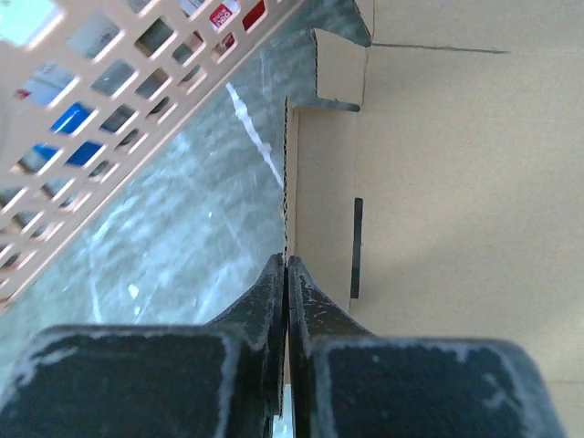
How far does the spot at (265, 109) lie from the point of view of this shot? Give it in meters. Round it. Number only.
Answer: 0.19
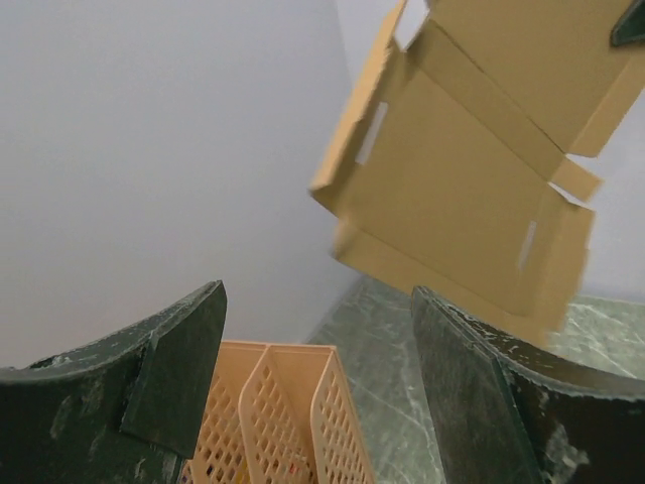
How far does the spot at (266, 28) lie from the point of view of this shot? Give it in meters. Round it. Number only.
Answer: 0.70
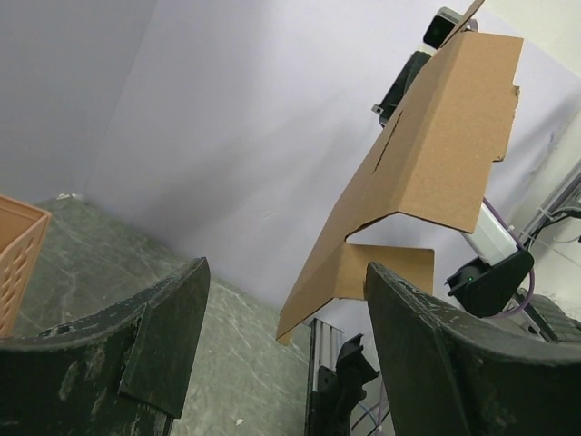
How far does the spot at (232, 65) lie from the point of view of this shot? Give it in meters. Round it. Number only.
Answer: 0.83
